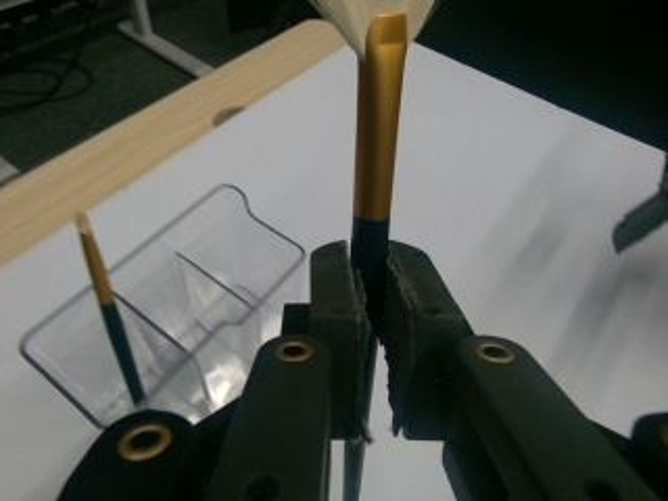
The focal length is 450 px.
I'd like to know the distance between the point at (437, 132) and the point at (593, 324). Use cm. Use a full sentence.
The point at (437, 132) and the point at (593, 324) sit about 23.4 centimeters from each other.
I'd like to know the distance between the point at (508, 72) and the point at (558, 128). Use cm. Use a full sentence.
The point at (508, 72) and the point at (558, 128) sit about 18.3 centimeters from each other.
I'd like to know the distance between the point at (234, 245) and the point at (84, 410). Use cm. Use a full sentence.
The point at (234, 245) and the point at (84, 410) sit about 13.4 centimeters from each other.
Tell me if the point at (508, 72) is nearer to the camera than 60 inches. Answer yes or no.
Yes
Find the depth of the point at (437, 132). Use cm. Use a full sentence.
Relative to the camera, the point at (437, 132) sits at a depth of 46.8 centimeters.
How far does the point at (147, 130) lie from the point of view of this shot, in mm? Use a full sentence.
The range from the camera to the point at (147, 130) is 458 millimeters.
